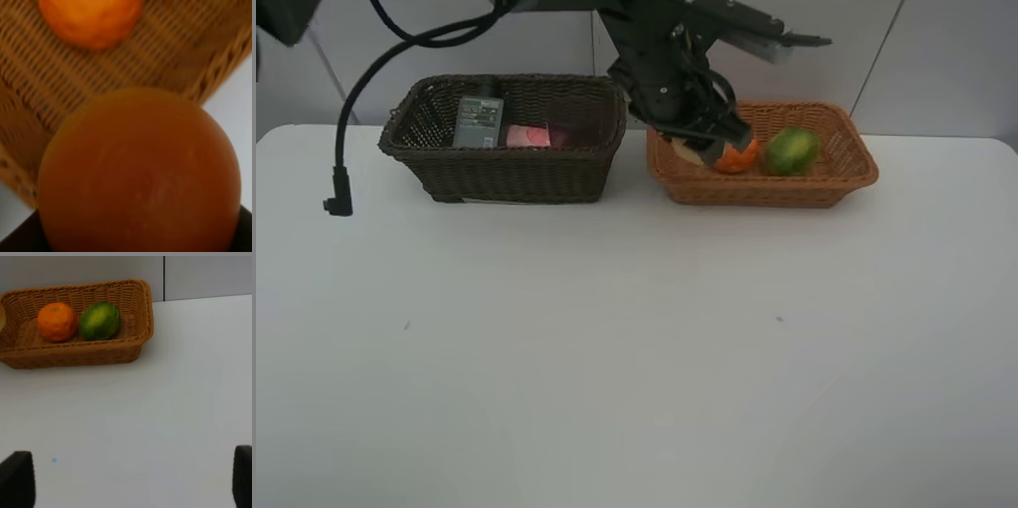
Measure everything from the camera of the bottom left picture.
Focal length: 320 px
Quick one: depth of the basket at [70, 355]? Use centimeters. The depth is 51.4 cm.
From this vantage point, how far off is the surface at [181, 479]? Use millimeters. It's 391 mm away.
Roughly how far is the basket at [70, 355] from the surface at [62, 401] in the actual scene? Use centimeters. 7.5 cm
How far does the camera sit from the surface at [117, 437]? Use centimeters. The surface at [117, 437] sits about 44.2 cm away.
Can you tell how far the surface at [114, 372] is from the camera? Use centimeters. Roughly 53.4 cm from the viewpoint.
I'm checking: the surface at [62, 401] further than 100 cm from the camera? nope
